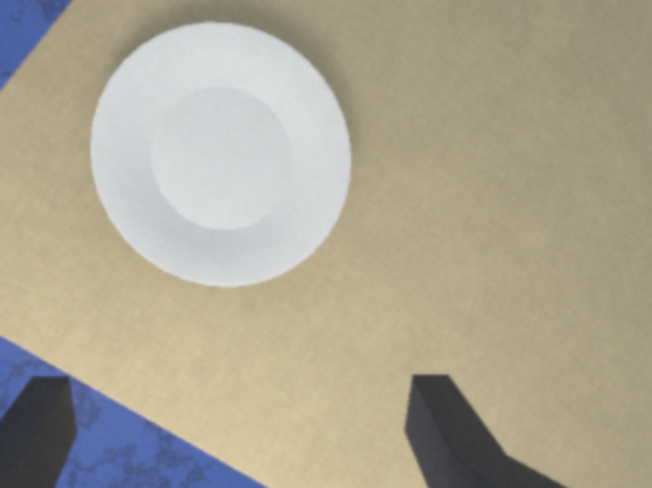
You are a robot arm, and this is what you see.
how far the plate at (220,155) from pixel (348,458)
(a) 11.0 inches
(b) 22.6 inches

(a)

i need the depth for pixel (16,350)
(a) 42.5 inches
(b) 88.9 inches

(a)

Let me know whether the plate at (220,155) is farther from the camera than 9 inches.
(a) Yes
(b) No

(a)

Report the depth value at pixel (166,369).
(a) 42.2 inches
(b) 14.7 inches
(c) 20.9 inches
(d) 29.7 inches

(b)

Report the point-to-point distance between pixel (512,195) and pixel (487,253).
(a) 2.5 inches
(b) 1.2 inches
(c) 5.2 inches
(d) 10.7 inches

(a)

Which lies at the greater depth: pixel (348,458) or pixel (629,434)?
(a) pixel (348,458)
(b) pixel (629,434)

(b)

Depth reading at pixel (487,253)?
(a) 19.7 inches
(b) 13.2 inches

(a)

